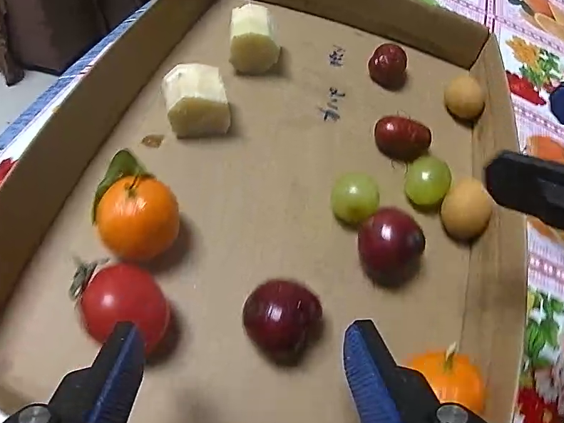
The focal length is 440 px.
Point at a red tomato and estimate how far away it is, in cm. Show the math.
Location: (125, 304)
Edge pixels: (81, 293), (173, 321)
Size in pixels = sqrt((173 - 81)^2 + (321 - 293)^2) = 96 px
Physical size: about 3.4 cm
Distance = focal length * physical size / size in pixels = 440 * 3.4 / 96 = 15.6 cm
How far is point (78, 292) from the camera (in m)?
0.149
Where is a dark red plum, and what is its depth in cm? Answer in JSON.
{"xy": [282, 320], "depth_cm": 14.9}
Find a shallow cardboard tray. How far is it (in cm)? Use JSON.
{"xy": [29, 205], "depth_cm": 17.4}
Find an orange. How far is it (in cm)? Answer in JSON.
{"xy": [137, 217], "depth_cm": 16.2}
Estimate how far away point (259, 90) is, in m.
0.241
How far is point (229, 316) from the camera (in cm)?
17.1
